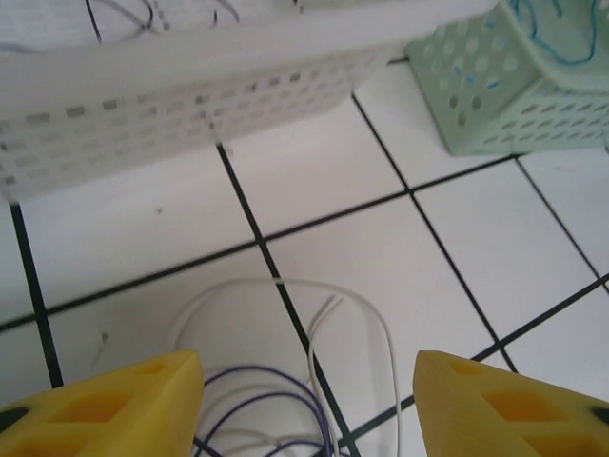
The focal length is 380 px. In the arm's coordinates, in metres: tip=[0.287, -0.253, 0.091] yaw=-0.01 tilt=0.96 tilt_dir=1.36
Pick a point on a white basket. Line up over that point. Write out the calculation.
White basket: pixel (89, 111)
Where the gripper would land: (254, 390)
Offset right in the picture ~ -0.069 m
Offset up in the picture ~ 0.073 m
Picture right, in the arm's axes = (cos(yaw), sin(yaw)) = (cos(-0.01), sin(-0.01)) = (1.000, -0.010)
Picture up, in the arm's axes = (-sin(yaw), cos(yaw)) = (0.010, 1.000)
Move = offset right * picture right + offset up * picture up = -0.069 * (1.000, -0.010) + 0.073 * (0.010, 1.000) = (-0.068, 0.074) m
New position = tip + move = (0.287, -0.253) + (-0.068, 0.074) = (0.219, -0.179) m
Length of the move = sqrt((-0.068)**2 + 0.074**2) = 0.100 m
Lined up before moving (within 0.02 m)? 0.100 >= 0.02, so no
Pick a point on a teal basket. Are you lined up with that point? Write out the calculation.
Teal basket: pixel (501, 95)
Where the gripper would land: (254, 390)
Offset right in the picture ~ 0.115 m
Offset up in the picture ~ 0.145 m
Picture right, in the arm's axes = (cos(yaw), sin(yaw)) = (cos(-0.01), sin(-0.01)) = (1.000, -0.010)
Picture up, in the arm's axes = (-sin(yaw), cos(yaw)) = (0.010, 1.000)
Move = offset right * picture right + offset up * picture up = 0.115 * (1.000, -0.010) + 0.145 * (0.010, 1.000) = (0.116, 0.144) m
New position = tip + move = (0.287, -0.253) + (0.116, 0.144) = (0.403, -0.109) m
Length of the move = sqrt(0.116**2 + 0.144**2) = 0.185 m
Lined up (within 0.02 m)? 0.185 >= 0.02, so no
